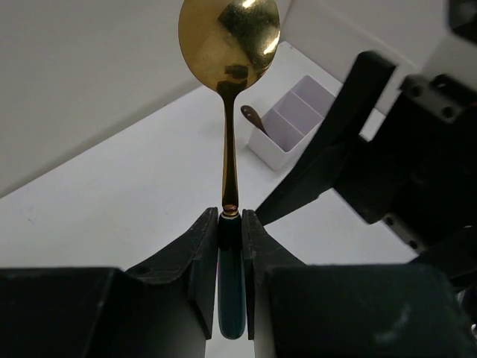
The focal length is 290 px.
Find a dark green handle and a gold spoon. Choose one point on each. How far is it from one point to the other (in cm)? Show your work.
Dark green handle: pixel (231, 280), depth ≈ 13.2 cm
Gold spoon: pixel (227, 36), depth ≈ 11.7 cm
Gap in the image plane ≈ 10.3 cm
Depth gap = 13.2 − 11.7 = 1.5 cm
Distance = √(gap in the image plane² + depth gap²) = √(10.3² + 1.5²) = 10.4 cm
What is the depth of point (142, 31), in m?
0.47
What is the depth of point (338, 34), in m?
0.78
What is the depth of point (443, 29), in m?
0.63
